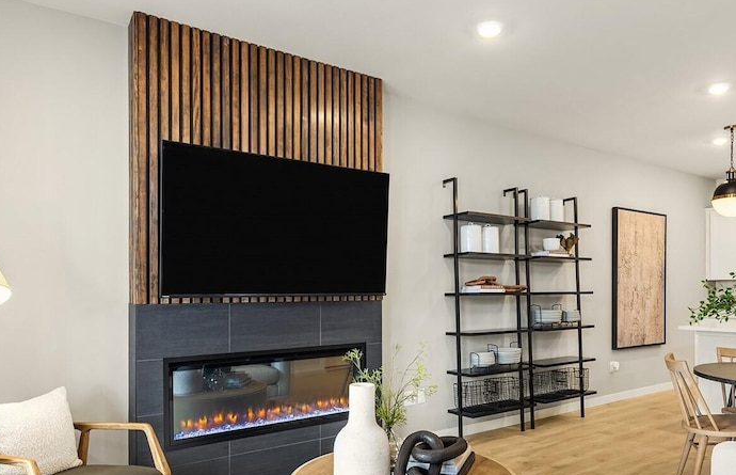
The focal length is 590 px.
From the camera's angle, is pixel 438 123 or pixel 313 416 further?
pixel 438 123

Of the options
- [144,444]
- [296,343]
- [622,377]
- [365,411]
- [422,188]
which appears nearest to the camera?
[365,411]

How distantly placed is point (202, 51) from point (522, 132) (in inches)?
124

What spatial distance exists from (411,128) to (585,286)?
2.69m

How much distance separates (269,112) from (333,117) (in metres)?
0.48

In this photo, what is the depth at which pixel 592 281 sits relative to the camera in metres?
6.10

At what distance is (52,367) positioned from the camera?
3237 mm

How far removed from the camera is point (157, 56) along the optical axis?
3450 mm

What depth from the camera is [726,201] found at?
491 centimetres

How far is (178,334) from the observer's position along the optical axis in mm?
3397

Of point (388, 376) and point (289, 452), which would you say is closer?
point (289, 452)

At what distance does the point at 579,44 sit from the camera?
12.0 feet

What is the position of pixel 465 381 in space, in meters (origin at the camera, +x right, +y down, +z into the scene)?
(0.84, 1.24, 4.92)

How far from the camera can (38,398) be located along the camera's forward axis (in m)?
2.80

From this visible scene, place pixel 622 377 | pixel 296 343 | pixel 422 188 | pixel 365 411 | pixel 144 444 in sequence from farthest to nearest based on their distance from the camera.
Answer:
pixel 622 377 > pixel 422 188 > pixel 296 343 > pixel 144 444 > pixel 365 411

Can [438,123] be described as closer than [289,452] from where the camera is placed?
No

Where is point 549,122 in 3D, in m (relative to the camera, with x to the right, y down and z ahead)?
(1.64, -1.03, 5.28)

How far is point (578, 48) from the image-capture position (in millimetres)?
3708

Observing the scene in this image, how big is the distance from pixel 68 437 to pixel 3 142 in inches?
61.5

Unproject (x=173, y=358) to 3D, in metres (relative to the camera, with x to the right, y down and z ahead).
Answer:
(-1.10, 0.69, 3.37)

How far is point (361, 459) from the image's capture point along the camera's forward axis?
2190 millimetres

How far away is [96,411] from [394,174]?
2.63 m

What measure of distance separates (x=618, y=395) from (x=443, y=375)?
256 cm
